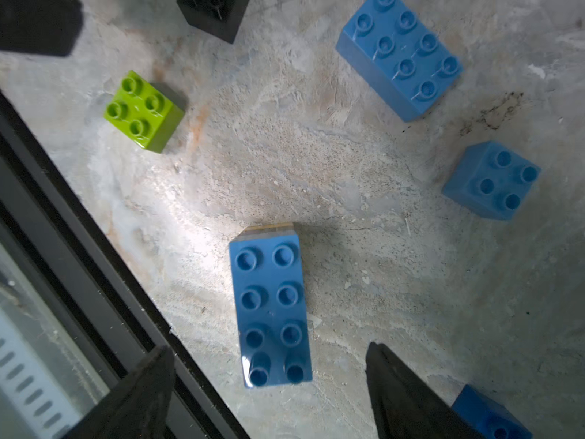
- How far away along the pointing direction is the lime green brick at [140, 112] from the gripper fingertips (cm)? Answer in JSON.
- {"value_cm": 9.1}
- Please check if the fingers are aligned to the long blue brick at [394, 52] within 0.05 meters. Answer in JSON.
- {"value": false}
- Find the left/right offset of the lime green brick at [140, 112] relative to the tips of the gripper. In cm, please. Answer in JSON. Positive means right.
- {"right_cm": -7.4}
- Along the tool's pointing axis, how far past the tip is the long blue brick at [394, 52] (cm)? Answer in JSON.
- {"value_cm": 9.5}
